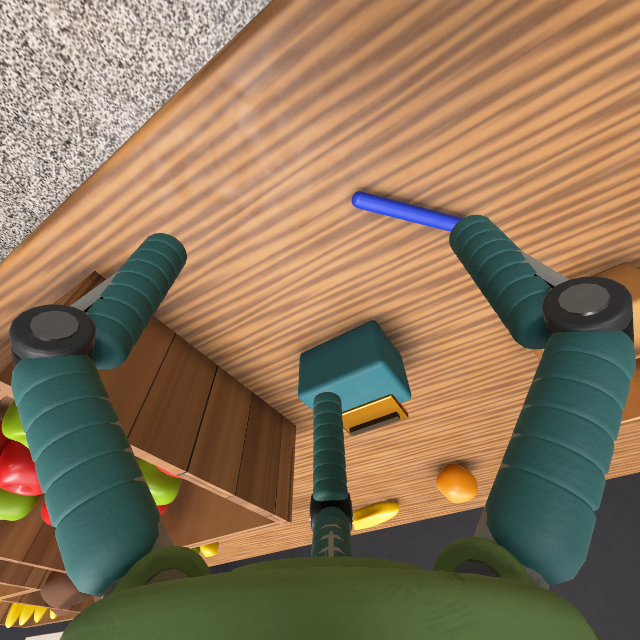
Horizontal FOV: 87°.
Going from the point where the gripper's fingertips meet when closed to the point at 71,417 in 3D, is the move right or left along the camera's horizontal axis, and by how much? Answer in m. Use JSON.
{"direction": "left", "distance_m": 0.044}

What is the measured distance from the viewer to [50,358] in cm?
6.4

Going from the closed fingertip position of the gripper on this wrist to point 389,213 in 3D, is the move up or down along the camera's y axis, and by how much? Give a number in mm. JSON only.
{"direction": "up", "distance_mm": 114}

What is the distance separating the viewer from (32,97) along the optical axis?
1.011m

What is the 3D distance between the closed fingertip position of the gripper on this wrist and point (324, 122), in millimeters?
275

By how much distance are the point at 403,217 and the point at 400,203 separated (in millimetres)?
16

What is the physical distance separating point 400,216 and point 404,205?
0.012 metres

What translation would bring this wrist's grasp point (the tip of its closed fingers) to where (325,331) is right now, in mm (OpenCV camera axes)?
(8, 22, 383)

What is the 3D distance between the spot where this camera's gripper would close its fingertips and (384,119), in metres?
0.283

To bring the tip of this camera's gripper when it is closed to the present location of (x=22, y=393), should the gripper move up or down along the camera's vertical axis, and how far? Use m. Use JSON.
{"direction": "down", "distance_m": 0.018}

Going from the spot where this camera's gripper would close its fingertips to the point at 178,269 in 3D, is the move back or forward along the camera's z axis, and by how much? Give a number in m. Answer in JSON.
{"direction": "back", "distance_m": 0.025}

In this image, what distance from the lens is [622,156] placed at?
1.153 feet

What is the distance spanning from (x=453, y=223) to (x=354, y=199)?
11.8 centimetres

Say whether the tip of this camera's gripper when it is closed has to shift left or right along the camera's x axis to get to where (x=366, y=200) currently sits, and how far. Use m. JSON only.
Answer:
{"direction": "right", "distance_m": 0.050}

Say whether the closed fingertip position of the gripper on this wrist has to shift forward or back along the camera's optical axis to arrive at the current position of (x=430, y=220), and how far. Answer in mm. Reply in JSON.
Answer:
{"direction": "forward", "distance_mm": 247}

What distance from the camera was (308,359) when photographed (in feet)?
1.692

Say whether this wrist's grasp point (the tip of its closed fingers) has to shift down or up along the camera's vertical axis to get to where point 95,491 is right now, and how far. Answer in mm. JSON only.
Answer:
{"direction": "down", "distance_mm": 32}

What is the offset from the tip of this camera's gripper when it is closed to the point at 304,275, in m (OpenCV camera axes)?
(-0.021, -0.055, 0.315)

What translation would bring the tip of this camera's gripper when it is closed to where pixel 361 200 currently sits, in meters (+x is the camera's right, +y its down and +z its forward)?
(0.045, -0.125, 0.232)

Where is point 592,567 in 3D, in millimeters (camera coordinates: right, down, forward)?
(1876, 1704, 2290)
